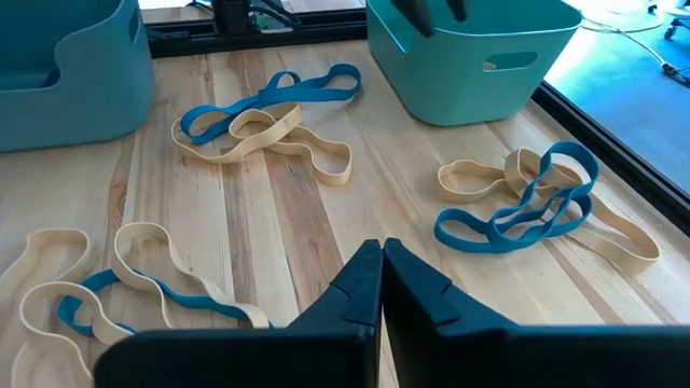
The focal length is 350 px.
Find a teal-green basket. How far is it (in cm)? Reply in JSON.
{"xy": [466, 74], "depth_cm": 35.1}
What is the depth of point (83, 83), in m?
0.310
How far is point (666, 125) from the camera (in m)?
1.975
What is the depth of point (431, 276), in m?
0.078
